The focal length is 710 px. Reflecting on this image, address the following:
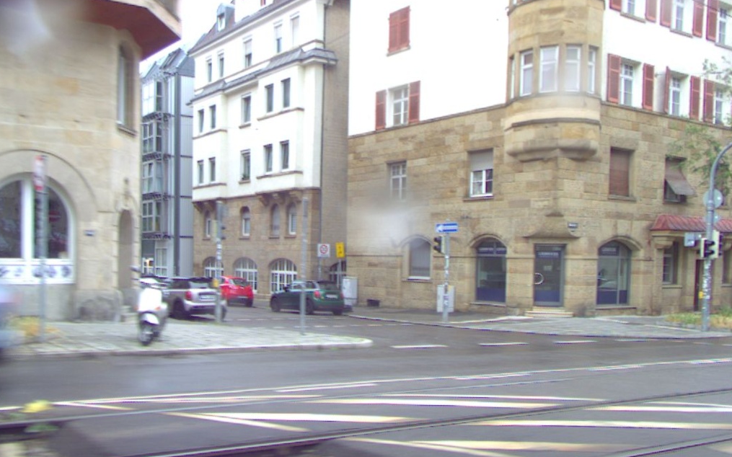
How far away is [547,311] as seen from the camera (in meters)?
26.7

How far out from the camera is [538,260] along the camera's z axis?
109 feet

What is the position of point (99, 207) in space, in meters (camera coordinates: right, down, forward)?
(-6.07, -0.49, 15.53)

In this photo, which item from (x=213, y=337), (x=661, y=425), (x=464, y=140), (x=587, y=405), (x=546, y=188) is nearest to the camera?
(x=661, y=425)

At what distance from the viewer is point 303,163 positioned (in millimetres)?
37696

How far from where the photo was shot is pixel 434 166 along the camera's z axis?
100.0 feet

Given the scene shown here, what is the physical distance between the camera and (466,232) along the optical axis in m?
29.0

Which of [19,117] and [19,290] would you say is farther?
[19,117]

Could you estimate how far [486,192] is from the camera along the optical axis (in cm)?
2834

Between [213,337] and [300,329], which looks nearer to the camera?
[213,337]

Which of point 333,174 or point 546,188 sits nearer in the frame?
point 546,188

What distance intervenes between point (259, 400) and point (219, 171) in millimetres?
38143

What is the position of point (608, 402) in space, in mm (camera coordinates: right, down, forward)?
(2626, 1858, 8234)

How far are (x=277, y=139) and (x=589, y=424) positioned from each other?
33.2m

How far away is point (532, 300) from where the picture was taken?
2715cm

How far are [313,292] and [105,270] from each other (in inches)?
536

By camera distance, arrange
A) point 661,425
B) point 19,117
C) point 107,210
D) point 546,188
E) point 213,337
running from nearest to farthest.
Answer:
point 661,425 < point 213,337 < point 19,117 < point 107,210 < point 546,188

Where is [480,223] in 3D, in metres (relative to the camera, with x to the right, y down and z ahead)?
(4.29, -0.17, 28.48)

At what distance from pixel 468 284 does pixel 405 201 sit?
471cm

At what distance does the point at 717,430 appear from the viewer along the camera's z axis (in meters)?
7.25

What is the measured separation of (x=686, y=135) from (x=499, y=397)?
2179 centimetres

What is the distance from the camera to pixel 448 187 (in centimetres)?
2990

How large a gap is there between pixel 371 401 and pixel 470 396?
1312 millimetres
